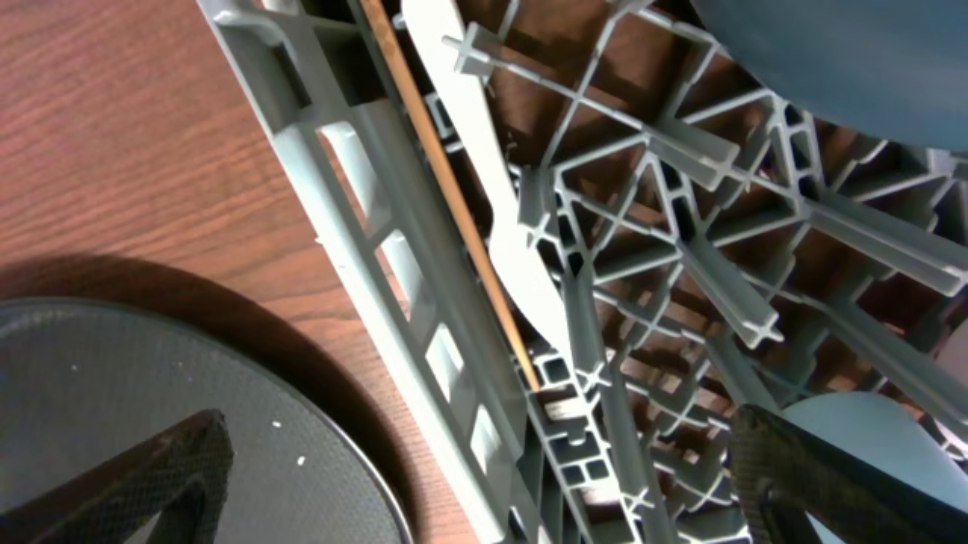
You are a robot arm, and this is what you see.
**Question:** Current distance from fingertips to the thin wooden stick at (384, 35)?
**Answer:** 16.7 cm

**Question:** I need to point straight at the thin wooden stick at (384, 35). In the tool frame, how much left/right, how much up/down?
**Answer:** 3.9 cm to the left / 7.5 cm up

